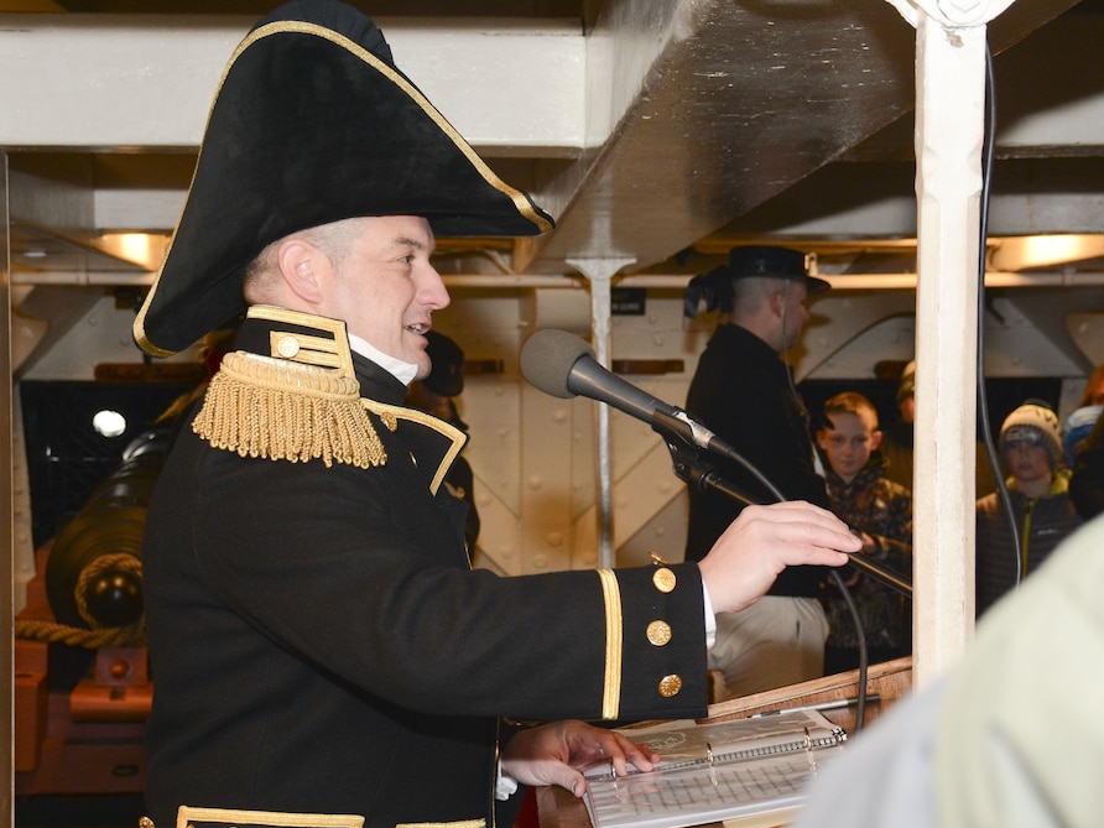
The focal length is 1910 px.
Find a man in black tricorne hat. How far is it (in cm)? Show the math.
Position in the image: (771, 446)
Opposite edges: (751, 245), (767, 688)
Size in the image = sqrt((767 - 751)^2 + (688 - 245)^2) = 443 px
Actual size ≈ 98.8 cm
Depth = focal length * actual size / size in the image = 1910 * 98.8 / 443 = 426.0 cm
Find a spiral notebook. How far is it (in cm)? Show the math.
Position in the image: (712, 774)
Opposite edges: (586, 805), (845, 735)
Size in the image = sqrt((845 - 586)^2 + (805 - 735)^2) = 268 px
Actual size ≈ 31.5 cm
Depth = focal length * actual size / size in the image = 1910 * 31.5 / 268 = 224.5 cm
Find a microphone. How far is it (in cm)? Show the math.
Position in the image: (600, 384)
Opposite edges: (521, 348), (734, 453)
Size in the image = sqrt((734 - 521)^2 + (453 - 348)^2) = 237 px
Actual size ≈ 28.4 cm
Depth = focal length * actual size / size in the image = 1910 * 28.4 / 237 = 228.9 cm
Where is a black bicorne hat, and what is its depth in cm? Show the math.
Position in the image: (749, 267)
Opposite edges: (686, 291), (805, 261)
Size in the image = sqrt((805 - 686)^2 + (291 - 261)^2) = 123 px
Actual size ≈ 28.3 cm
Depth = focal length * actual size / size in the image = 1910 * 28.3 / 123 = 439.5 cm
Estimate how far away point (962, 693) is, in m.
1.109
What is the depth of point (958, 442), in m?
1.881
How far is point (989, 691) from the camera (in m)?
1.102
